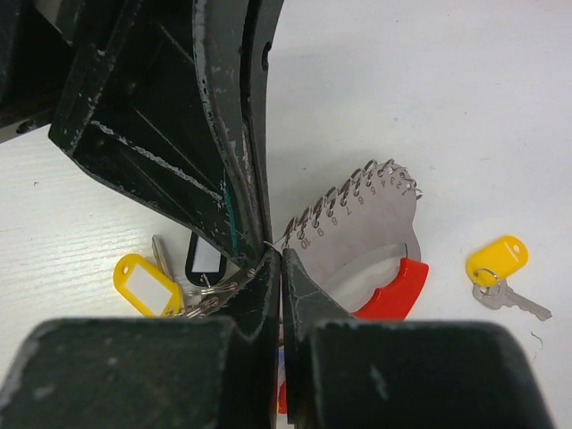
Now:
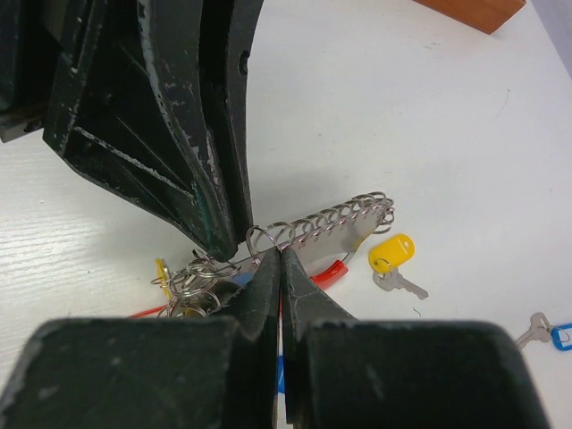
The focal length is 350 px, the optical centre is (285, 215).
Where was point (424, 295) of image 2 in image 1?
[545, 315]
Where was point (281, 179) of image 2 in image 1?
[350, 174]
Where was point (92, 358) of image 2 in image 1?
on the gripper
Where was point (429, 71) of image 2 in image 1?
[536, 27]
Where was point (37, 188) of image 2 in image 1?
[87, 199]
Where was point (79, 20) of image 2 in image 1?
moved
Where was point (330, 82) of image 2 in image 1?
[406, 56]
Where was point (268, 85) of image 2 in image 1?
[331, 67]
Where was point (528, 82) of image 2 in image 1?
out of view
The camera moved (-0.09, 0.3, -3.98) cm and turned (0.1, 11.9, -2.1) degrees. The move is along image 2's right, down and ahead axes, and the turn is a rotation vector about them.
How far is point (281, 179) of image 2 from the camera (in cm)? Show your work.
Match in image 1: (350, 174)
Lens distortion: small
Without the rotation = (350, 174) rotated by (-0.1, -11.9, 2.1) degrees = (278, 176)
Parallax in x = 278 − 281 = -3 px, too small to triangulate
Depth ≈ 27.4 cm
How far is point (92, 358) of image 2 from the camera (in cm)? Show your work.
Match in image 1: it moves with the camera, so can't triangulate
Depth ≈ 3.1 cm
